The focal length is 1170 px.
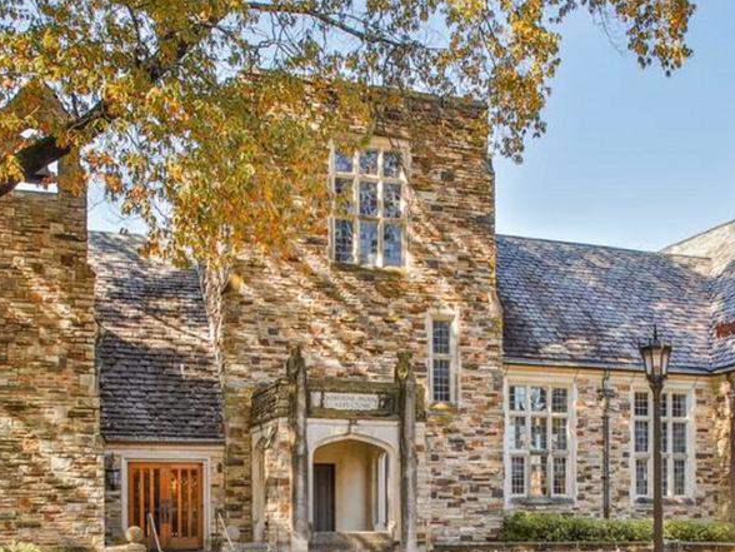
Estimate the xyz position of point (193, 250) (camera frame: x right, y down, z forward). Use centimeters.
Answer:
(-228, -33, 1568)

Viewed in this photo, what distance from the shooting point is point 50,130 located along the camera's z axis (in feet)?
46.4

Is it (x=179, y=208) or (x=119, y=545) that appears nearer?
(x=179, y=208)

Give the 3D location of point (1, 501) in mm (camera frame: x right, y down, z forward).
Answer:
(-6412, 3965, 21259)

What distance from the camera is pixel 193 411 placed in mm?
24991

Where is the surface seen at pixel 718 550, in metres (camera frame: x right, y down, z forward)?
(7.05, 5.52, 23.08)

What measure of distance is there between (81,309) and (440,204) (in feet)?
29.6

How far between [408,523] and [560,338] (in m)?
8.05

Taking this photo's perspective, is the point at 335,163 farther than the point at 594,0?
Yes

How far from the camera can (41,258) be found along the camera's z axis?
22.0 metres

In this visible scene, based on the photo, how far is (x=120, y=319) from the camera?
86.3 ft

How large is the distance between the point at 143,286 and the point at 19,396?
6382mm

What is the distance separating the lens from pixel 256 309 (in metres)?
25.5

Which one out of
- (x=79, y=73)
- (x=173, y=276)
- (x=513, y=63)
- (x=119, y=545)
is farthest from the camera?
(x=173, y=276)

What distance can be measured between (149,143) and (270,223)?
74.1 inches

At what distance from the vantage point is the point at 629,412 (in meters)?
29.5

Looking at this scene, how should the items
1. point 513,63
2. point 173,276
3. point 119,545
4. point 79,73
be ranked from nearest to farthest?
point 79,73, point 513,63, point 119,545, point 173,276

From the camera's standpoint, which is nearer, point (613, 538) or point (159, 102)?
point (159, 102)

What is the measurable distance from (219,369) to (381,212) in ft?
16.7

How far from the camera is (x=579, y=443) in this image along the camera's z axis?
2890 centimetres

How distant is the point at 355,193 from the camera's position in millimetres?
26497

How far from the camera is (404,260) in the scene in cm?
2698

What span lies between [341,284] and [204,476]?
508 cm
